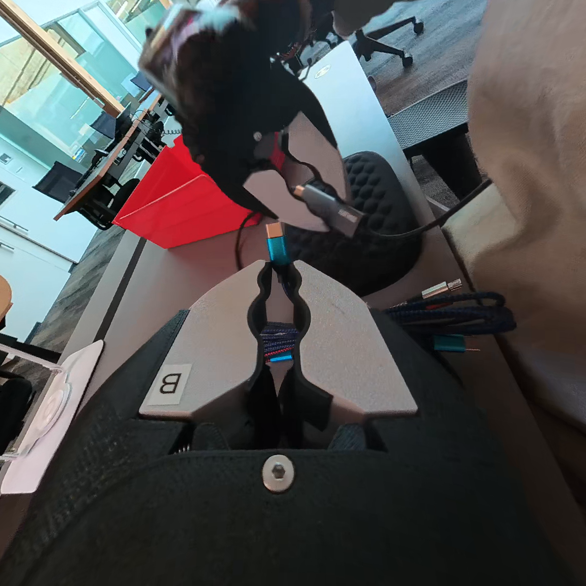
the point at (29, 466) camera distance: 16 inches.
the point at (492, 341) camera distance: 7 inches.
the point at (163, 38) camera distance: 4 inches.
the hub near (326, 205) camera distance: 10 inches.
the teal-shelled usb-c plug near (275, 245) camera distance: 5 inches.
